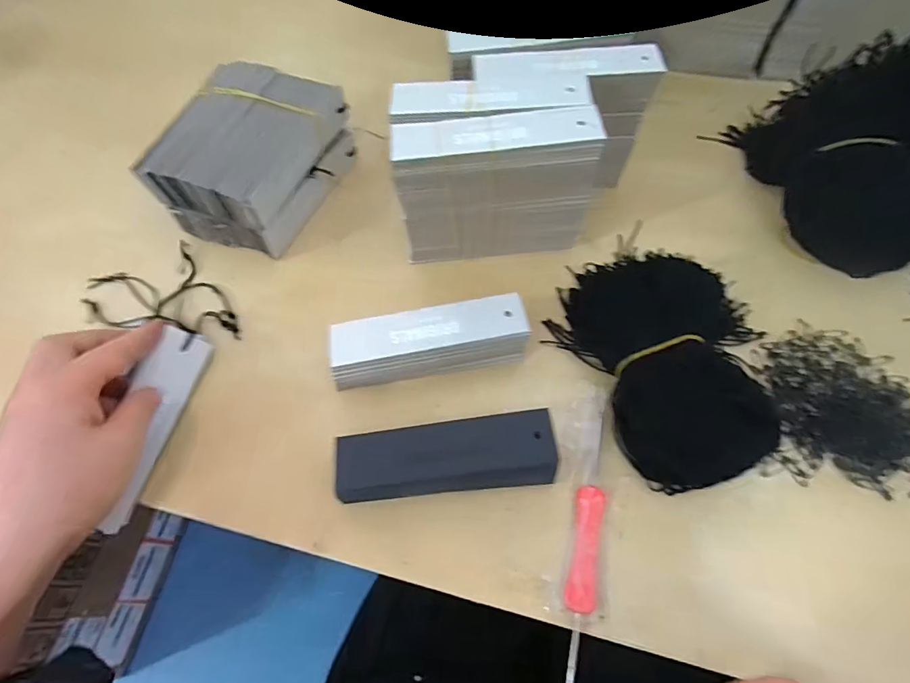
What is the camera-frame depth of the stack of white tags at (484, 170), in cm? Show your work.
Edges: (388, 153), (602, 153)
True size parallel to the image plane ≈ 15.2 cm
Size in the image = 602 − 388 = 214 px
Focal length ≈ 470 px
Distance = focal length × true size / size in the image = 470 × 15.2 / 214 = 33.4 cm
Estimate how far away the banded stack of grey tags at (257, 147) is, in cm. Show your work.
Edges: (323, 82), (193, 236)
True size parallel to the image plane ≈ 16.3 cm
Size in the image = √((323 − 193)² + (236 − 82)²) = 202 px
Distance = focal length × true size / size in the image = 470 × 16.3 / 202 = 37.9 cm
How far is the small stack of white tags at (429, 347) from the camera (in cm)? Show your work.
Edges: (328, 359), (529, 323)
True size parallel to the image plane ≈ 13.7 cm
Size in the image = √((529 − 328)² + (359 − 323)²) = 204 px
Distance = focal length × true size / size in the image = 470 × 13.7 / 204 = 31.6 cm
